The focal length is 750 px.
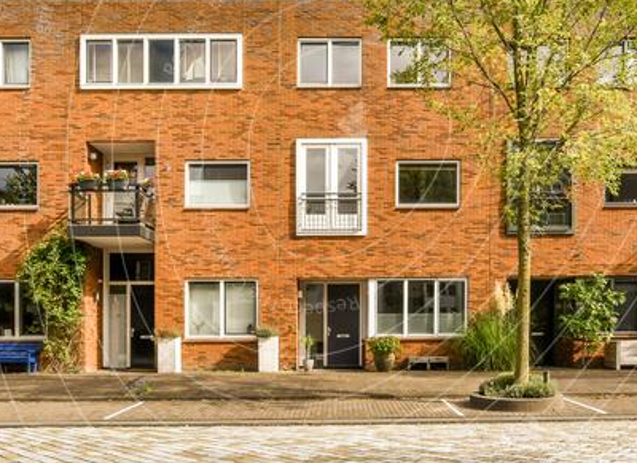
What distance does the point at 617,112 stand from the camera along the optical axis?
11.2m

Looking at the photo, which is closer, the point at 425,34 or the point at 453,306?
the point at 425,34

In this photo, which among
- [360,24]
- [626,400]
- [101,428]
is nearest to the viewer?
[101,428]

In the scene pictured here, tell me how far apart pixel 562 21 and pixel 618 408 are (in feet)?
20.9

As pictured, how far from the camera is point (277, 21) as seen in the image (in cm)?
1899

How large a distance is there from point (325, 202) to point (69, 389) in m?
7.42

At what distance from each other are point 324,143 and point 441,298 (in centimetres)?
493

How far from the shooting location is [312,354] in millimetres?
19512

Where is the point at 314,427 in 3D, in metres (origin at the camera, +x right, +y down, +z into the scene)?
(-0.05, 2.79, 10.94)

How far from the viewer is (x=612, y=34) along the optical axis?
1130 centimetres

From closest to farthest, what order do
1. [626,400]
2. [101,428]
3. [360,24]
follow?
[101,428] < [626,400] < [360,24]

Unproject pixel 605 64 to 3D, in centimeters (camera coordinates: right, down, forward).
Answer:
(476, -277, 1212)

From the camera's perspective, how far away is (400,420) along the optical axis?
1127 centimetres

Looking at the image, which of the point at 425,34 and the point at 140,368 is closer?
the point at 425,34

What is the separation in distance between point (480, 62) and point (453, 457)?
22.0 feet

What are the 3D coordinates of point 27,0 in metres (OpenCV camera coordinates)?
(-7.42, -5.92, 19.23)

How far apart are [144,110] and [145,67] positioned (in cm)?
110

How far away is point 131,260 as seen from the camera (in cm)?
2025

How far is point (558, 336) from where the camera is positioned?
18980mm

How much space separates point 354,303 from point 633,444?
449 inches

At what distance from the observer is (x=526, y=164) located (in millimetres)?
11678

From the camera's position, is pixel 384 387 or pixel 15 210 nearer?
pixel 384 387

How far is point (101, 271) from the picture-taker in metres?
20.2
